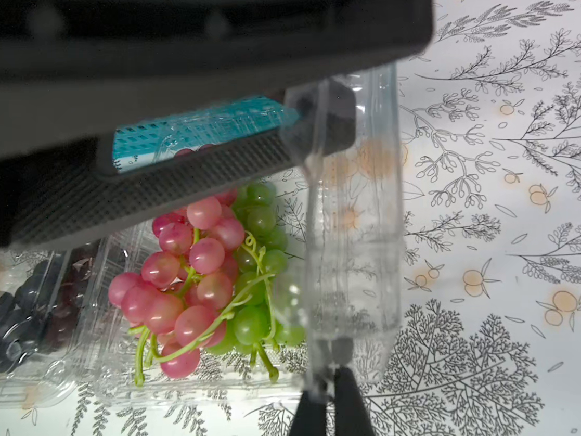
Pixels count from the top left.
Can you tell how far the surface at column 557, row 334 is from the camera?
Roughly 17.9 centimetres

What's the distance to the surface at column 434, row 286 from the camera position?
Roughly 21.0 centimetres

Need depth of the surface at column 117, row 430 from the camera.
Roughly 24.4 centimetres

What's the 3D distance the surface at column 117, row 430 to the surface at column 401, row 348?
Roughly 18.6 centimetres

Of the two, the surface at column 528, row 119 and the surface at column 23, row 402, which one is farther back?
The surface at column 23, row 402

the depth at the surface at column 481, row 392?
Roughly 18.2 centimetres

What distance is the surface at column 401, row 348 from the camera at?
Roughly 20.3 centimetres

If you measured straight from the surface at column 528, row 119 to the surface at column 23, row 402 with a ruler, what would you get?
Roughly 40.4 centimetres

